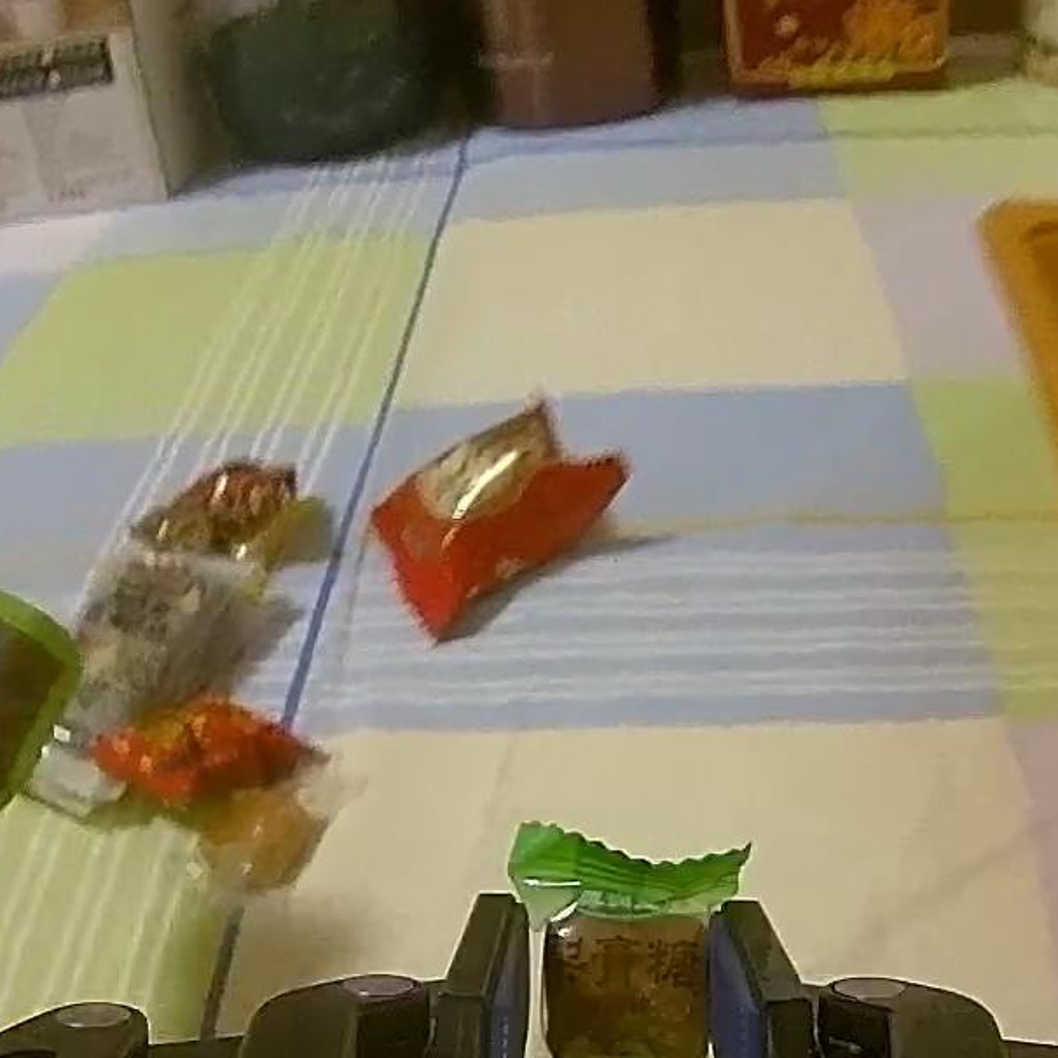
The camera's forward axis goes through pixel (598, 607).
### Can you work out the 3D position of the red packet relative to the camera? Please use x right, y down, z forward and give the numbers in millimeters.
[-31, -25, 337]

